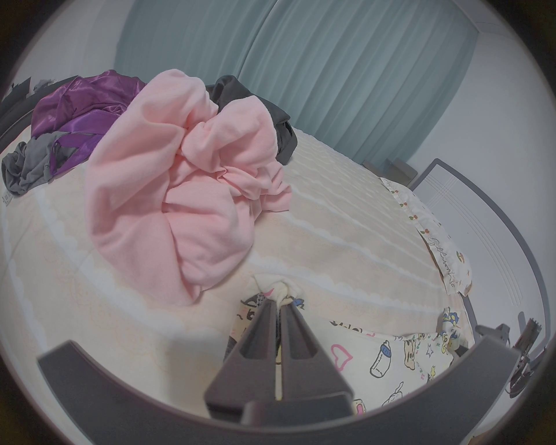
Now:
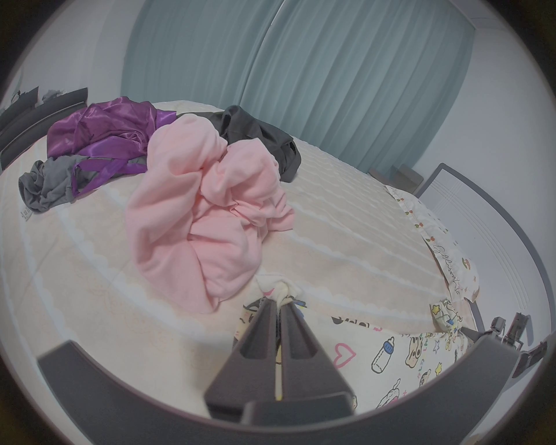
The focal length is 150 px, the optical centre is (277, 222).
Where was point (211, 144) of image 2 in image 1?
[199, 97]
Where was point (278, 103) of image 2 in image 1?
[273, 91]
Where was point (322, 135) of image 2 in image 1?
[317, 124]
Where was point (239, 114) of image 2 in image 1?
[233, 84]
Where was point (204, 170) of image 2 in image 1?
[188, 129]
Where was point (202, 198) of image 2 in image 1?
[183, 160]
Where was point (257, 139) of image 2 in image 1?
[253, 96]
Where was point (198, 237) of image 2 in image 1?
[175, 207]
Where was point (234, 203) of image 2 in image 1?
[222, 170]
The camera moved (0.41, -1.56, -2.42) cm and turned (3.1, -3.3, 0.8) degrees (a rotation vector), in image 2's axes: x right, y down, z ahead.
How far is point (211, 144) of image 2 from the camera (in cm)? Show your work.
Match in image 1: (199, 97)
Lens distortion: too large to triangulate
Estimated depth ≈ 10.5 cm
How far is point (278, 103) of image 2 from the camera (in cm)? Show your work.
Match in image 1: (273, 91)
Lens distortion: too large to triangulate
Estimated depth ≈ 98.1 cm
